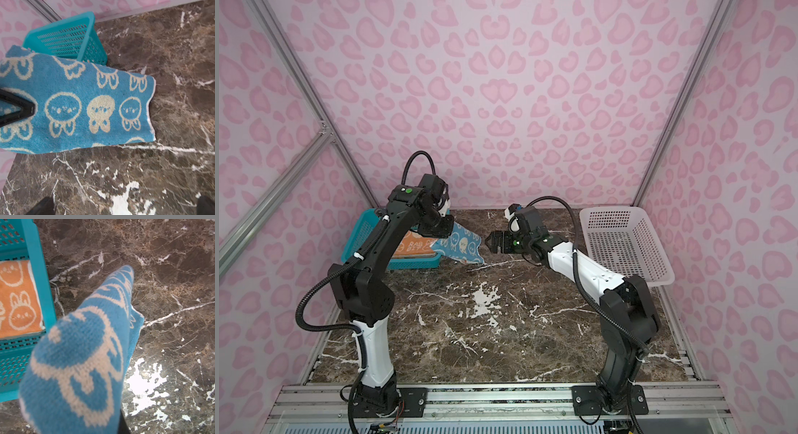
Is the blue rabbit-face terry towel at x=74, y=106 at a distance of less than 6.6cm from the tips of the gripper fingers? (yes/no)
no
